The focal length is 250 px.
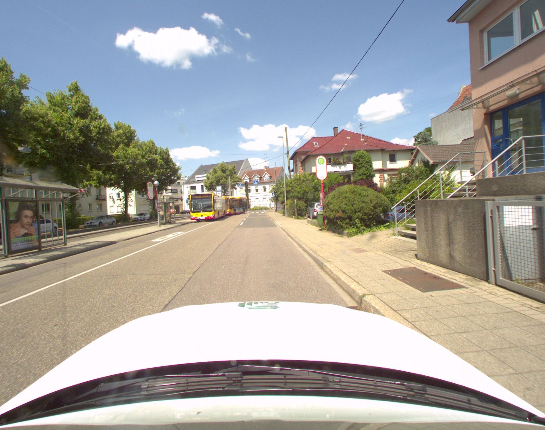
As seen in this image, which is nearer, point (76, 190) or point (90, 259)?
point (90, 259)

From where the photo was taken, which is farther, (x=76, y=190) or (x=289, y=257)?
(x=76, y=190)

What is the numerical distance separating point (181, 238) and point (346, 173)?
2314 cm

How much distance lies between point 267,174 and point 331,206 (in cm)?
6767

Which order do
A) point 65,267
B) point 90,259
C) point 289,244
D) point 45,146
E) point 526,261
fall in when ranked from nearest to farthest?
point 526,261 < point 65,267 < point 90,259 < point 289,244 < point 45,146

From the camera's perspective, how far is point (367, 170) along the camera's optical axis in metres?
29.5

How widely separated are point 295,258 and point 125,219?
1357 inches

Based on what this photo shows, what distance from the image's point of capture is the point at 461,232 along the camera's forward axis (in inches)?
177

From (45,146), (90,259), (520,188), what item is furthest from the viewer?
(45,146)

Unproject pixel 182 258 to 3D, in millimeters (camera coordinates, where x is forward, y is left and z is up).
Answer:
(7371, 2692, -1281)

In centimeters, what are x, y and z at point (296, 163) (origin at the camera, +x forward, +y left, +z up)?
(3872, -358, 781)

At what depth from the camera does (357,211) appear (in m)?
10.1

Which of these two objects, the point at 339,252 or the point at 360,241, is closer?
the point at 339,252

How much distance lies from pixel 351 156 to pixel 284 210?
10400 millimetres

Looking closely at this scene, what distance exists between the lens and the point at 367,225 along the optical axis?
32.3 ft

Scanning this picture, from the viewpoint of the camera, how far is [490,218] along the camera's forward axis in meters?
3.92

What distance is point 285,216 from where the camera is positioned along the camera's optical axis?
87.8 feet

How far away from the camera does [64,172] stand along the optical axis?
22744 millimetres

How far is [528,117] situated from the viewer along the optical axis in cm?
762

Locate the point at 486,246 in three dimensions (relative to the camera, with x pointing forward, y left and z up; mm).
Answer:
(4021, -3161, -454)

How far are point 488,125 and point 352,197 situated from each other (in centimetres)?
478

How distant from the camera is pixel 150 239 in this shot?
12.3m

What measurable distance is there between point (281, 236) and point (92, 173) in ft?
102
